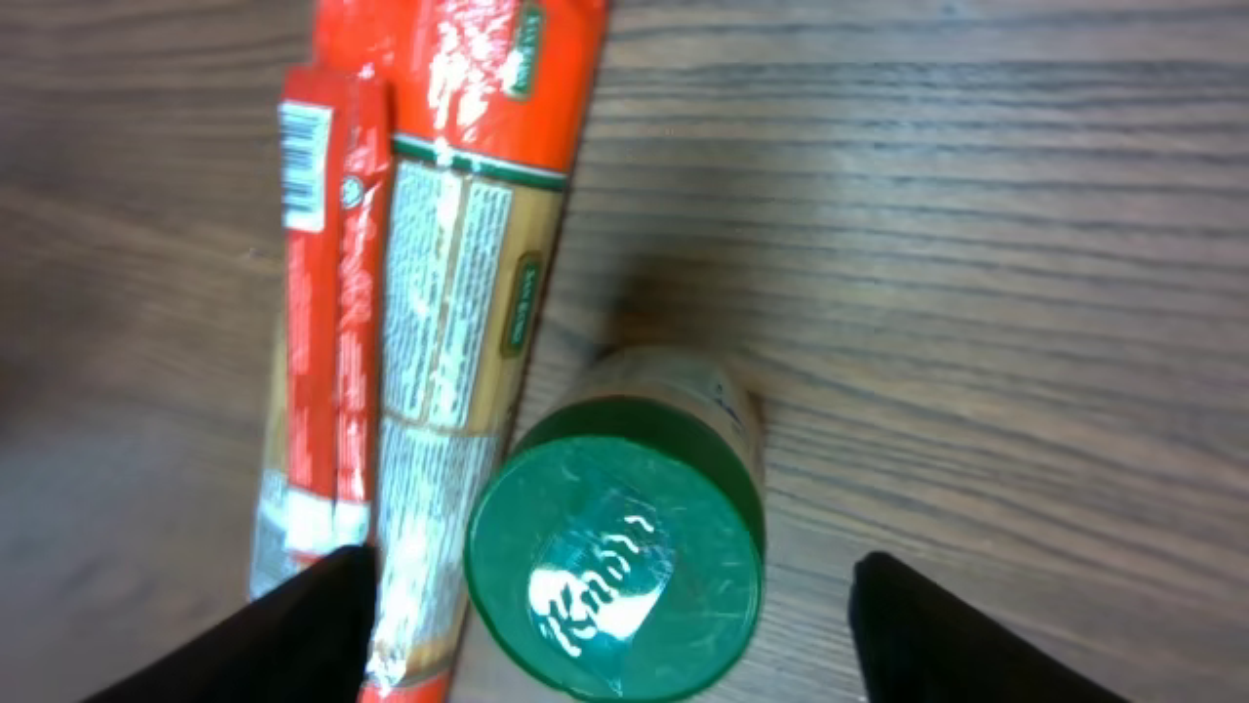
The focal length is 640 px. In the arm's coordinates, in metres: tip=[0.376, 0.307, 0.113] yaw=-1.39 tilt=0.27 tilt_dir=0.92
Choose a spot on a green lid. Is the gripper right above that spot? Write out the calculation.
Green lid: pixel (613, 553)
Spot straight below the gripper: (649, 484)
Gap right in the image: about -0.007 m
Gap up in the image: about -0.016 m
Image right, in the arm's axes = (cos(yaw), sin(yaw)) = (cos(-1.39), sin(-1.39)) = (0.180, -0.984)
Image up, in the arm's axes = (-sin(yaw), cos(yaw)) = (0.984, 0.180)
Move = gap right * image right + gap up * image up = -0.007 * (0.180, -0.984) + (-0.016) * (0.984, 0.180) = (-0.017, 0.004) m
Goal = tip + move = (0.376, 0.307) + (-0.017, 0.004) = (0.359, 0.311) m
Length of the move = sqrt((-0.017)^2 + 0.004^2) = 0.017 m
Lined up (within 0.02 m)? 0.017 < 0.02, so yes
